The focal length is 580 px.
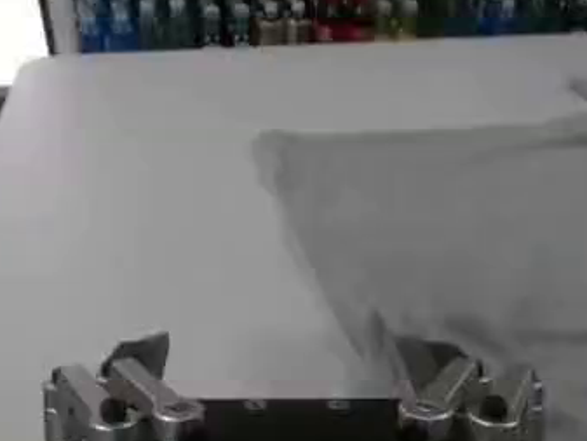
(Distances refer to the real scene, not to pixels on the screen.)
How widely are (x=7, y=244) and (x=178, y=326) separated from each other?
0.464 ft

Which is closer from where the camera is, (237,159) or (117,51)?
(237,159)

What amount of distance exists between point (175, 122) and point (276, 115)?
93mm

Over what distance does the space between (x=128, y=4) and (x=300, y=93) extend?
981mm

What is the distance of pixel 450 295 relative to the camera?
0.367 m

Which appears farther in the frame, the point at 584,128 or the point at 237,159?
the point at 584,128

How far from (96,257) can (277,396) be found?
0.514 ft

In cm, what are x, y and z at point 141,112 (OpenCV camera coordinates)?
(-14.2, -10.1, 52.5)

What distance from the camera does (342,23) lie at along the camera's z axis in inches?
55.79

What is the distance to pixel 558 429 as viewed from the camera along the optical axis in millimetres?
300

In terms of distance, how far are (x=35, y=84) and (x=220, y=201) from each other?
0.271 m

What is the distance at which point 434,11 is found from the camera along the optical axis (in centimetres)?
144.4

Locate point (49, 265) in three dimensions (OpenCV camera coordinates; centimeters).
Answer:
(-16.0, 3.0, 36.5)

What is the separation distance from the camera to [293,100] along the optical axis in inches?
21.99

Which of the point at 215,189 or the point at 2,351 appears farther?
the point at 215,189

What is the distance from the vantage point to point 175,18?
1339mm

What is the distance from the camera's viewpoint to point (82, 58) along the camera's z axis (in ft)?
1.993

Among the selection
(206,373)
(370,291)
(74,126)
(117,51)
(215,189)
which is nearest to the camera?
(206,373)

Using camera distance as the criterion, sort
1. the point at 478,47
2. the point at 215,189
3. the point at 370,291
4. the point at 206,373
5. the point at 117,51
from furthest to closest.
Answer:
the point at 117,51, the point at 478,47, the point at 215,189, the point at 370,291, the point at 206,373

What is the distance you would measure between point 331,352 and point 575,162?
0.983 ft

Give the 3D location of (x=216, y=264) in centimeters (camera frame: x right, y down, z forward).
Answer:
(-5.1, 2.8, 37.7)

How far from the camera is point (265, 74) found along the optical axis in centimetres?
60.1

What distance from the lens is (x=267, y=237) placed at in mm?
401
